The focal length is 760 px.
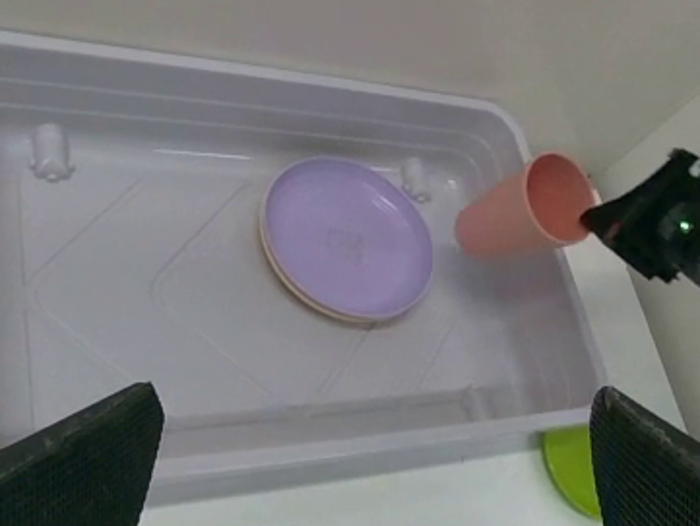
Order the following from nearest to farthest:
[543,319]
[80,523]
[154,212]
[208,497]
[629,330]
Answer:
[80,523] → [208,497] → [154,212] → [543,319] → [629,330]

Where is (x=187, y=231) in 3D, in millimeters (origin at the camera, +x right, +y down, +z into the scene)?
(-161, -30, 775)

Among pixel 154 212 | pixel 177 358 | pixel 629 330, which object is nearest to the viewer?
pixel 177 358

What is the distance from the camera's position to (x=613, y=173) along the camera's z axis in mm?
1096

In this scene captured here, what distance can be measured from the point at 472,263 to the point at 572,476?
273 millimetres

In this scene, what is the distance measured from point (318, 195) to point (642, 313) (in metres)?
0.480

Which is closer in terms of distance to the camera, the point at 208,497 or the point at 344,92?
the point at 208,497

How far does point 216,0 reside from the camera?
2.258 feet

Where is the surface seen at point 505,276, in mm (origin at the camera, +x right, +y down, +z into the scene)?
(183, 16, 887)

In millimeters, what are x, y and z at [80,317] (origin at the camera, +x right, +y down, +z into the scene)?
(-238, 49, 688)

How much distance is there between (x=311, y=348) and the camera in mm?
767

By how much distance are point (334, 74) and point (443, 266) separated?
250 millimetres

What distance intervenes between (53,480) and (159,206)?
693 millimetres

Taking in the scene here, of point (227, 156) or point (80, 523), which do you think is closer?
point (80, 523)

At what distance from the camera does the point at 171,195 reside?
789 millimetres

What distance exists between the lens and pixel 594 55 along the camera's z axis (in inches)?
33.98

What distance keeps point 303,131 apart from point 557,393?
0.396m

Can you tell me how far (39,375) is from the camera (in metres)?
0.650

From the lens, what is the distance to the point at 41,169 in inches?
28.91

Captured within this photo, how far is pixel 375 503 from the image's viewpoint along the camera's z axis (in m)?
0.719

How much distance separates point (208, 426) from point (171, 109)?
1.020ft

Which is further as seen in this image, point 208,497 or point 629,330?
point 629,330

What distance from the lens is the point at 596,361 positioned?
773 mm
